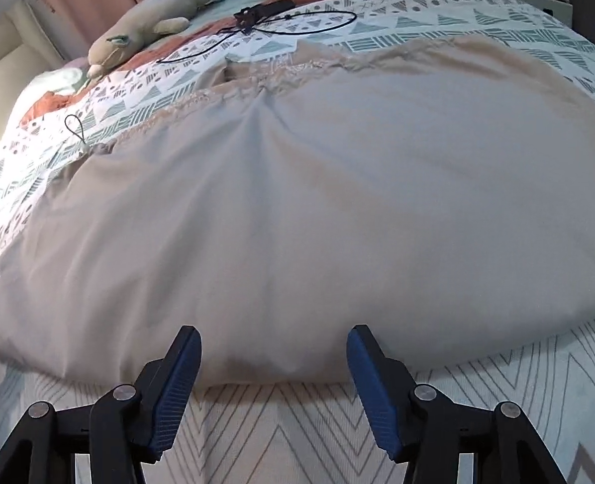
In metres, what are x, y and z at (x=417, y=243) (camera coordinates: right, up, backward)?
(0.062, -0.001, -0.151)

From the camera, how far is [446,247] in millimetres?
146

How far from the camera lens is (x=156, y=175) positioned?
0.250 m

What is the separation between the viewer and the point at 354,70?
0.938 ft

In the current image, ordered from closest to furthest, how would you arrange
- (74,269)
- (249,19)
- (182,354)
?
1. (182,354)
2. (74,269)
3. (249,19)

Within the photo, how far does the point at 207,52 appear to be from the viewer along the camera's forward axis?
537mm

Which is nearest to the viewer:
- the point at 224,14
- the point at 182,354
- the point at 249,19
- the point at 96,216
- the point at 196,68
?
the point at 182,354

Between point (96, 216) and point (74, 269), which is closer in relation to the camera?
point (74, 269)

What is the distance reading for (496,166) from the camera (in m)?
0.177

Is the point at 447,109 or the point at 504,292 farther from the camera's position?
the point at 447,109

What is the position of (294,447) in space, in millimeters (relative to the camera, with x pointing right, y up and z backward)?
(1, -97, -124)

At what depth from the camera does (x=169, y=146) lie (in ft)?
0.917

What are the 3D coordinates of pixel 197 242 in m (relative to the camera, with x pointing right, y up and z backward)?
(-0.063, 0.000, -0.187)

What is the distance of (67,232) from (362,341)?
0.300 m

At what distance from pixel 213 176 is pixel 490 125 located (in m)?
0.228

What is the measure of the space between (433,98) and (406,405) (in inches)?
10.09

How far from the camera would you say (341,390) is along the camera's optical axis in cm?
13.7

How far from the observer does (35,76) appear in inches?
37.60

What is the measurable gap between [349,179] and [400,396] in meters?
0.139

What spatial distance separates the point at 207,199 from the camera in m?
0.208

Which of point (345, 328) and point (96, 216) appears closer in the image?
point (345, 328)

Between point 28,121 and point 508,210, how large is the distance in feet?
4.100

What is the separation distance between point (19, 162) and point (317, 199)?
88.9 centimetres
